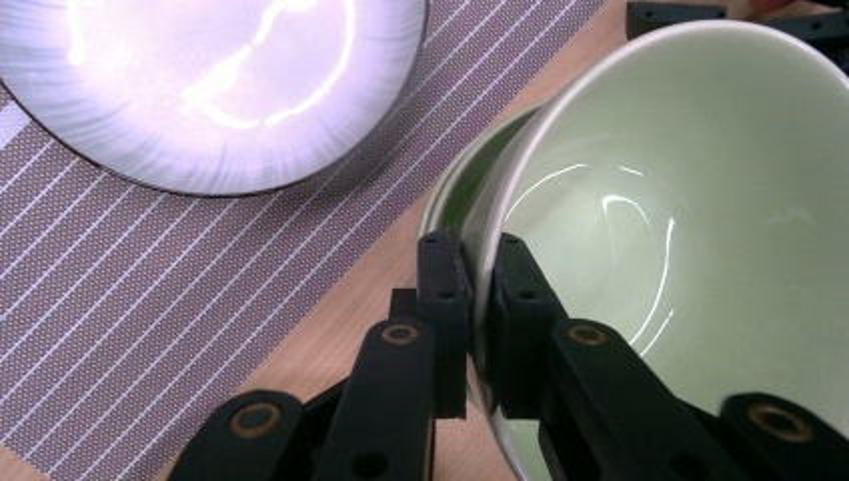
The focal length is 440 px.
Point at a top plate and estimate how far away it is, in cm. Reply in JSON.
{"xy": [213, 95], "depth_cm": 20.1}
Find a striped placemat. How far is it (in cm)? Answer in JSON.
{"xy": [161, 285], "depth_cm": 21.0}
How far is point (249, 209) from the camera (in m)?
0.21
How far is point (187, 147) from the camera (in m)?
0.20
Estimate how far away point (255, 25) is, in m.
0.20
